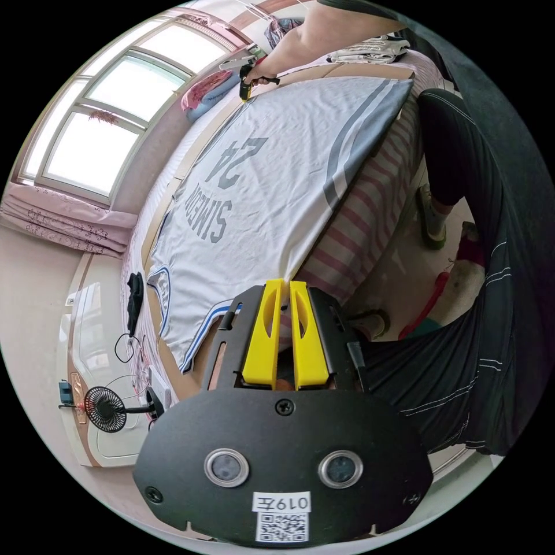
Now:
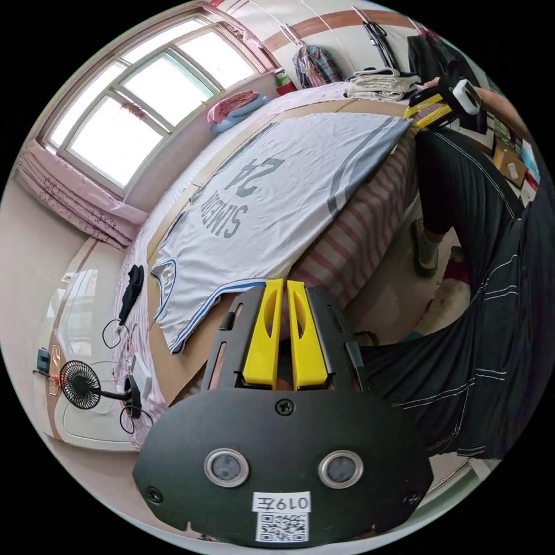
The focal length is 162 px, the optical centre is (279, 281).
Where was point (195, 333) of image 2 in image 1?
[201, 351]
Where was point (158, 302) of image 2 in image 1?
[159, 315]
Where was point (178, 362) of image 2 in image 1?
[190, 378]
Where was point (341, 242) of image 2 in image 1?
[348, 234]
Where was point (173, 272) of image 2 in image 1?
[167, 282]
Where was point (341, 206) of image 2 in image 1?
[342, 191]
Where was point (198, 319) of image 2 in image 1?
[201, 338]
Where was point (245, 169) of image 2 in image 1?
[225, 155]
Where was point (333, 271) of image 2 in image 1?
[341, 268]
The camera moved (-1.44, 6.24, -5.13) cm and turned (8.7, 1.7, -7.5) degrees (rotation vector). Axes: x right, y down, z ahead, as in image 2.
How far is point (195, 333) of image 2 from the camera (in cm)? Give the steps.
Same point in image 1: (201, 351)
Lens distortion: too large to triangulate
Depth by eye ≈ 36.8 cm
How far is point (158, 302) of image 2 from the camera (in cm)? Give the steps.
Same point in image 1: (159, 315)
Lens distortion: too large to triangulate
Depth by eye ≈ 56.0 cm
